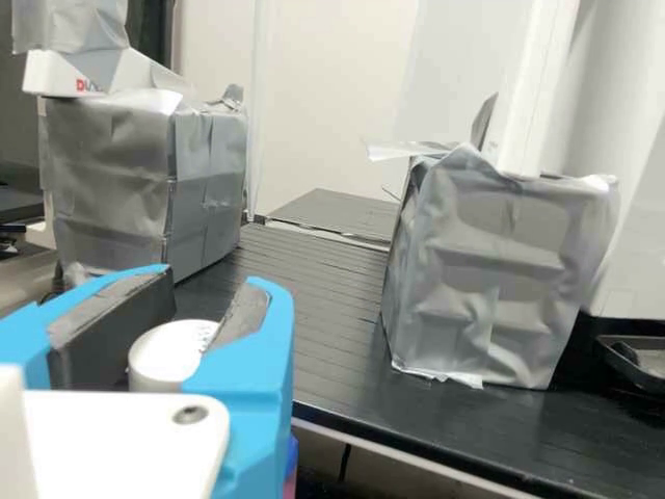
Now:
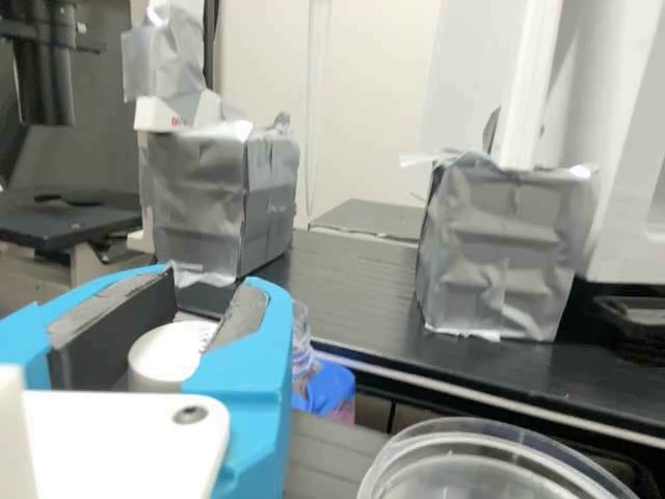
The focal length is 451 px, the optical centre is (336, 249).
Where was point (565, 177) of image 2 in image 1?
[578, 188]
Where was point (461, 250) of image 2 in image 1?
[442, 273]
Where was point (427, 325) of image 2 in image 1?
[394, 364]
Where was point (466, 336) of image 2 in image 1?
[441, 380]
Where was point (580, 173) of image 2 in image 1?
[596, 184]
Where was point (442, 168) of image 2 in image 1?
[422, 168]
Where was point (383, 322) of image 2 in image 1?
[340, 358]
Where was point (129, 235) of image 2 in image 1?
[29, 226]
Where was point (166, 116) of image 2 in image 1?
[69, 77]
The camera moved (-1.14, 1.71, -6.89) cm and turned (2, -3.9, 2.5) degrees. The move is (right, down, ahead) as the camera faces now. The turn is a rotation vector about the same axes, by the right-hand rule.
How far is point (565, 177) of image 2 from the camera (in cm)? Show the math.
In image 1: (578, 188)
Lens distortion: small
Corrected for the turn = (578, 188) rotated by (-2, 3.9, -2.5) degrees = (615, 190)
Shift in x = 615 - 565 = 50 px
Pixels from centre = 615 - 336 = 279 px
Depth = (focal length · move right - pixels from centre · move ahead) / shift = (451 · (-1.14) - 279 · (-6.89)) / 50 = (-514.14 - (-1922.31)) / 50 = 1408.17 / 50 = 28.2 cm
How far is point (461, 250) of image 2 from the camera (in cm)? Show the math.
In image 1: (442, 273)
Lens distortion: small
Corrected for the turn = (442, 273) rotated by (-2, 3.9, -2.5) degrees = (477, 284)
Shift in y = 284 - 250 = 34 px
Pixels from centre = 284 - 249 = 35 px
Depth = (focal length · move down - pixels from centre · move ahead) / shift = (451 · 1.71 - 35 · (-6.89)) / 34 = (771.21 - (-241.15)) / 34 = 1012.36 / 34 = 29.8 cm
